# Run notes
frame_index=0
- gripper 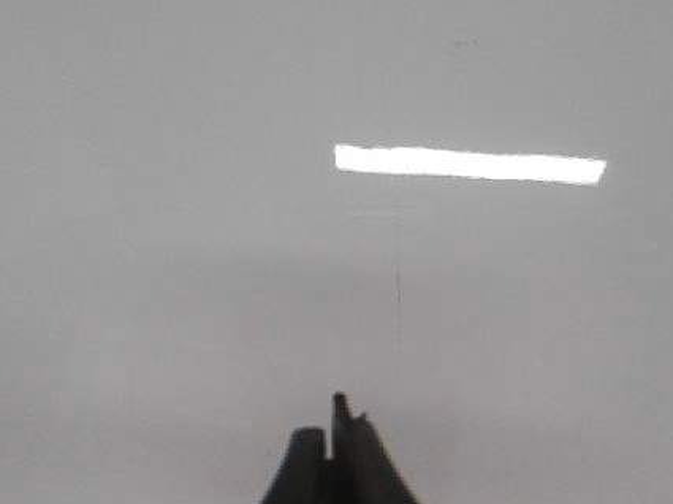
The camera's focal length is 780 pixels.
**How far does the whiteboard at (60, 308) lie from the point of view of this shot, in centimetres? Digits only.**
32.6

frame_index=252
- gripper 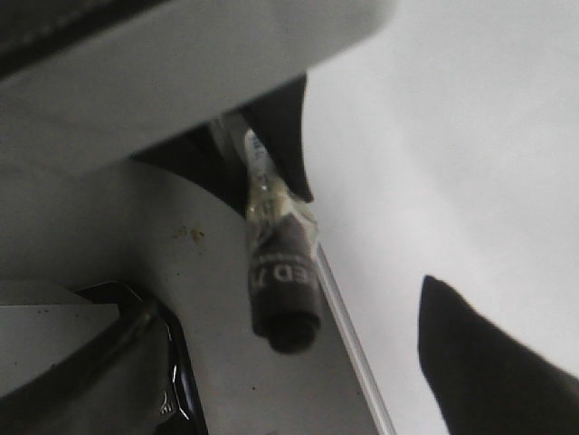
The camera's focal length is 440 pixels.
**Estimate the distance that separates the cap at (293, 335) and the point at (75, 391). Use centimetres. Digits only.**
5.9

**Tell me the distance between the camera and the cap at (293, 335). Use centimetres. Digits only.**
11.9

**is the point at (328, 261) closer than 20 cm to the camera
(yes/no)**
no

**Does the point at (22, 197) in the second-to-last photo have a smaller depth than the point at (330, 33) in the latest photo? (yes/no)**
no

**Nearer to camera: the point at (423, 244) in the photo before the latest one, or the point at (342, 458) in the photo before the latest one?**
point at (342, 458) in the photo before the latest one

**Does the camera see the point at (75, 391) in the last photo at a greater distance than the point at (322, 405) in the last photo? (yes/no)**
no

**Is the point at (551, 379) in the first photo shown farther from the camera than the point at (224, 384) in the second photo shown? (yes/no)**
no

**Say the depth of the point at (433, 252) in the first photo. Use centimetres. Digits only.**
31.2

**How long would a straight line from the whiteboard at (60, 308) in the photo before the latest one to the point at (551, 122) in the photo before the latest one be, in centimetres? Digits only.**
21.3

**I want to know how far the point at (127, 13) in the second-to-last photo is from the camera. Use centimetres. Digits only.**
31.8

